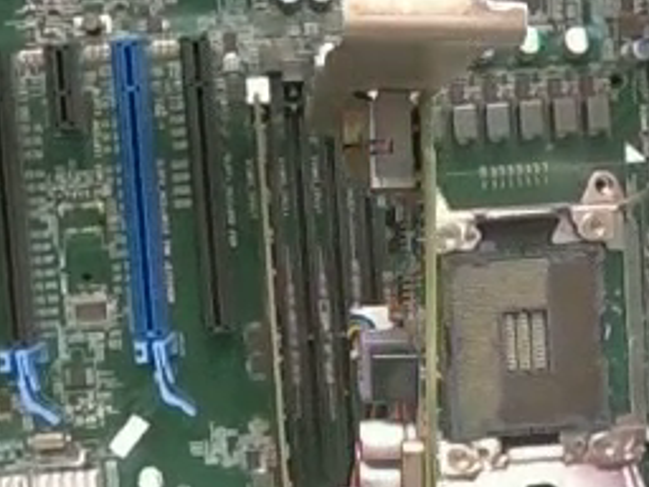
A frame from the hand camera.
The actual distance between pixel <21, 112> and pixel <553, 440> is close to 7.6 inches.
The distance from the camera to pixel <29, 303> is 11.8 inches.
The camera sees pixel <21, 112> at a depth of 12.1 inches.
The straight-line distance between pixel <490, 183> and pixel <508, 308> is 1.5 inches.
